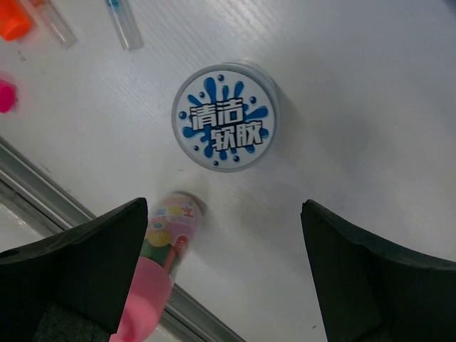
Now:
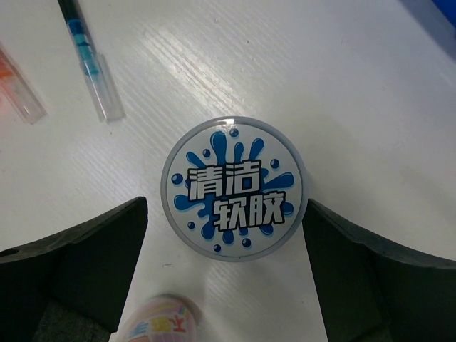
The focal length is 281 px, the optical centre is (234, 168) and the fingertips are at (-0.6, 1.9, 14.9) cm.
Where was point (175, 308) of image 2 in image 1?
[186, 201]
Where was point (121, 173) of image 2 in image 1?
[142, 95]
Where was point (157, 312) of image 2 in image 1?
[172, 202]
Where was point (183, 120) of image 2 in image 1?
[193, 50]
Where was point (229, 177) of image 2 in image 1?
[220, 112]
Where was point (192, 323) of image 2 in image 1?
[199, 212]
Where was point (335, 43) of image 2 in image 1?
out of view
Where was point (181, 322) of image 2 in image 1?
[190, 211]
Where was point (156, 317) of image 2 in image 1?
[172, 205]
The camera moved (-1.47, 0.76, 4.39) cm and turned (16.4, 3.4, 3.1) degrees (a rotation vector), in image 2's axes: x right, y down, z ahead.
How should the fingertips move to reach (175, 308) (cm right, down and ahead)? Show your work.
Same point in image 1: (186, 201)
Lens distortion: small, but the parallax is too slight for a reliable depth
Estimated depth ≈ 18.6 cm
Right of the camera = (x - centre x) * depth / focal length = (175 - 234) * 18.6 / 281 = -3.9 cm
Down from the camera = (y - centre y) * depth / focal length = (308 - 168) * 18.6 / 281 = 9.3 cm
Offset = (right, down, depth) - fingertips = (-3.9, 9.3, 18.6) - (-0.6, 1.9, 14.9) = (-3.3, 7.4, 3.7) cm
Between the fingers? no
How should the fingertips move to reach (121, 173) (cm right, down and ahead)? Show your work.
Same point in image 1: (142, 95)
Lens distortion: small
Corrected for the turn = (142, 95) rotated by (-16.4, -3.4, -3.1) degrees = (124, 182)
Shift in y = 182 - 173 = 9 px, too small to triangulate
Estimated depth ≈ 19.2 cm
Right of the camera = (x - centre x) * depth / focal length = (121 - 234) * 19.2 / 281 = -7.7 cm
Down from the camera = (y - centre y) * depth / focal length = (173 - 168) * 19.2 / 281 = 0.3 cm
Offset = (right, down, depth) - fingertips = (-7.7, 0.3, 19.2) - (-0.6, 1.9, 14.9) = (-7.1, -1.6, 4.3) cm
Between the fingers? no
